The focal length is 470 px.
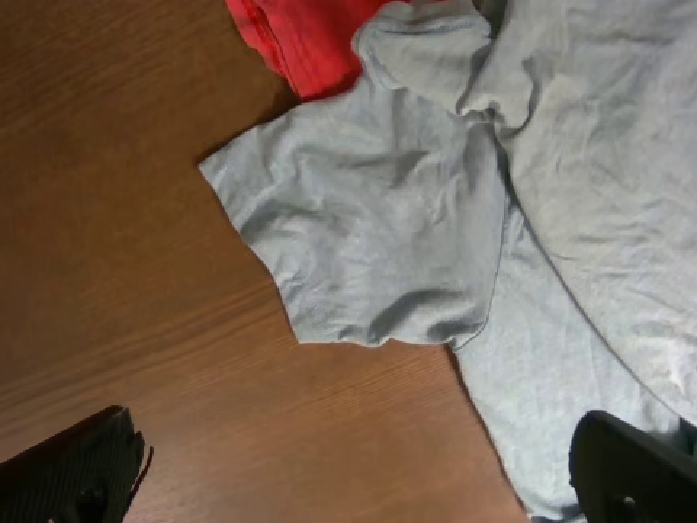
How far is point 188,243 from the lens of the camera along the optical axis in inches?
12.24

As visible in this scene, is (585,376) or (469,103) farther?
(585,376)

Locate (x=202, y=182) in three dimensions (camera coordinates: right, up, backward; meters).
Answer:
(-0.092, 0.050, -0.300)

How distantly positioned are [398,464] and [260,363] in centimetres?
13.4

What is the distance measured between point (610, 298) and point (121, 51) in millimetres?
346

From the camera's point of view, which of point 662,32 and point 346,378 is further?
point 346,378

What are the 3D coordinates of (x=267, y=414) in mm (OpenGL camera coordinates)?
(-59, -113, -349)

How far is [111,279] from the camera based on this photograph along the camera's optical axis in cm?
31.7

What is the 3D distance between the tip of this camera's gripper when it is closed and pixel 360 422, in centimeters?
27.1

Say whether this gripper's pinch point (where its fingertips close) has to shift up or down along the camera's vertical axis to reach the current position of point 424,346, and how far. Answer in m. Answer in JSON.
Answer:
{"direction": "down", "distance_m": 0.026}

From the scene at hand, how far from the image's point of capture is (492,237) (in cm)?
29.4

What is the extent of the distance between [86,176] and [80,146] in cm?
1.9

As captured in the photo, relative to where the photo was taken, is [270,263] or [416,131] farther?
[270,263]

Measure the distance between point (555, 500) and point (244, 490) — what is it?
24.4 centimetres

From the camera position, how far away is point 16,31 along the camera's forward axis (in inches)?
10.85

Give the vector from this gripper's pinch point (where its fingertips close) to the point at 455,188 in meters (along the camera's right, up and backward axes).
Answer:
(0.063, 0.078, -0.187)

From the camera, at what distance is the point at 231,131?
291 millimetres

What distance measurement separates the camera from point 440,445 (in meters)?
0.359

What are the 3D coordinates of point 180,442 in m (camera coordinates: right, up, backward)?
(-0.125, -0.136, -0.354)

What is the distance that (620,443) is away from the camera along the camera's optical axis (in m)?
0.079

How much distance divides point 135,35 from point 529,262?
0.279 m

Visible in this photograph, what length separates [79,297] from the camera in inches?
12.62

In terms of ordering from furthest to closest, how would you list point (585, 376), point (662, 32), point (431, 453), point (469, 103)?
point (431, 453), point (585, 376), point (662, 32), point (469, 103)

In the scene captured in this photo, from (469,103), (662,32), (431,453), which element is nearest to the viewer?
(469,103)

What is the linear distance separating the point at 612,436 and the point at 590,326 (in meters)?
0.271

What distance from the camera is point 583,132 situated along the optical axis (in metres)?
0.275

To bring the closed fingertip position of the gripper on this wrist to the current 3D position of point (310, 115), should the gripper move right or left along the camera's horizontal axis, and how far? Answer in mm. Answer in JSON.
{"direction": "left", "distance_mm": 24}
